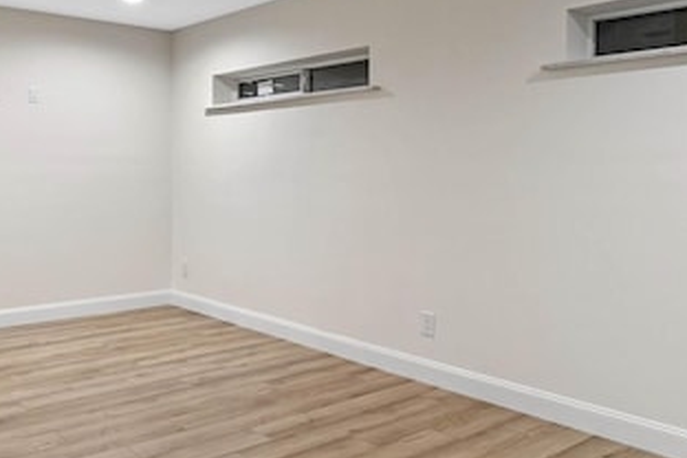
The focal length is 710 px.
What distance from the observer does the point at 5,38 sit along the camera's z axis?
4.91 m

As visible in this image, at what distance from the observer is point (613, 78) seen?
3.18 meters

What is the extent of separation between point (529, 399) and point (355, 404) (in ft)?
2.75

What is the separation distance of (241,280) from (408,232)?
5.64ft

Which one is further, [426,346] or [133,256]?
[133,256]

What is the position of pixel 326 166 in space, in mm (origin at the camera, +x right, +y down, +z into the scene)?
(-115, -408, 4567)

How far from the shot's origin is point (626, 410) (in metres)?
3.22

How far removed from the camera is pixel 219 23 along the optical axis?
210 inches

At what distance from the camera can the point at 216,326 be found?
523 centimetres

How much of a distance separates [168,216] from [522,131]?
341cm

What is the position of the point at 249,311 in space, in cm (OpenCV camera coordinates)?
(-70, 60, 522)

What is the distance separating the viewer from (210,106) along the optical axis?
5493 millimetres

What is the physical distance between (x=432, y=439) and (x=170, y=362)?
1.79 m

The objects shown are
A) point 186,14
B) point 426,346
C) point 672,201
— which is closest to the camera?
point 672,201

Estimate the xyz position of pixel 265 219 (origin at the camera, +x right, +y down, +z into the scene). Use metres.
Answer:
(-0.57, -0.07, 5.06)

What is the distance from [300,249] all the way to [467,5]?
194 centimetres

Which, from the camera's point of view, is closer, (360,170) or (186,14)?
(360,170)

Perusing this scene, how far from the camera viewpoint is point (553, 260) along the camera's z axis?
3434mm

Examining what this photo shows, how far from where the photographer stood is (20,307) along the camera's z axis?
5.12m

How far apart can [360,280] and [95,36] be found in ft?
9.56

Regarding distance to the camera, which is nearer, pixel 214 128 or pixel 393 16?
pixel 393 16

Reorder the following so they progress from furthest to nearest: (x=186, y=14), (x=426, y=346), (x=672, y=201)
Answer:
(x=186, y=14)
(x=426, y=346)
(x=672, y=201)

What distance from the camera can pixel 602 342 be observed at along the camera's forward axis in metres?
3.29
